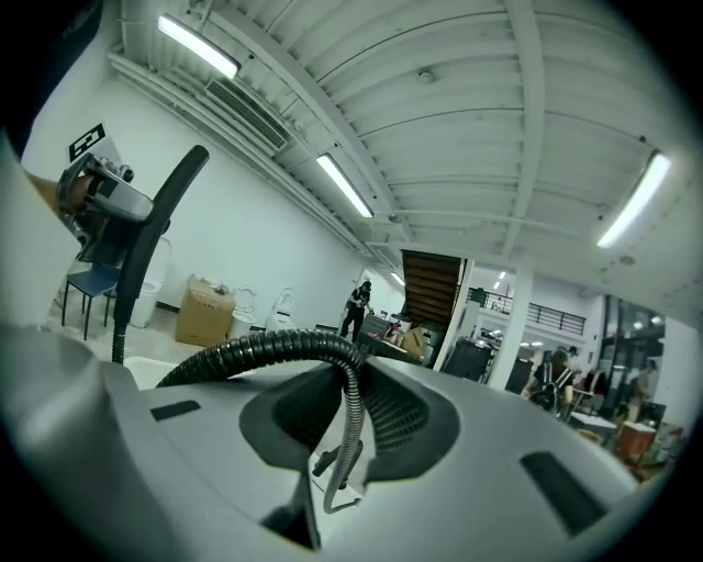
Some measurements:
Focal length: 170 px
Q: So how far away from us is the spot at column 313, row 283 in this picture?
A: About 3497 millimetres
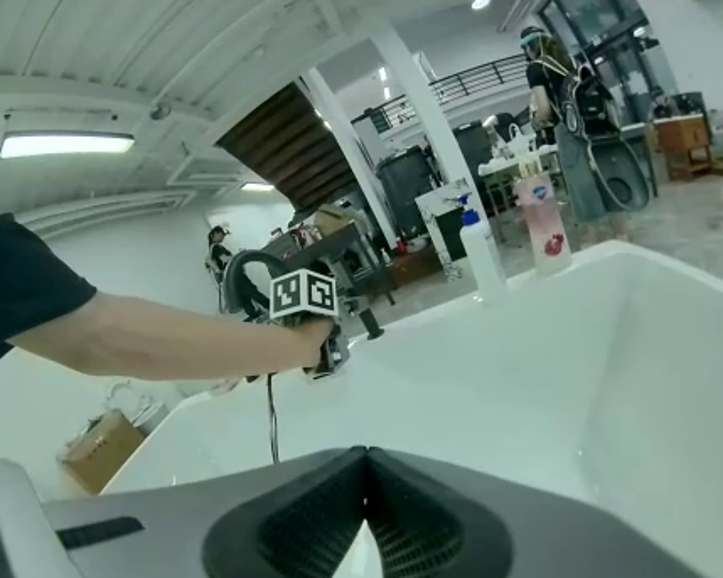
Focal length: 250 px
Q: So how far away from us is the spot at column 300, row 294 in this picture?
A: About 360 millimetres
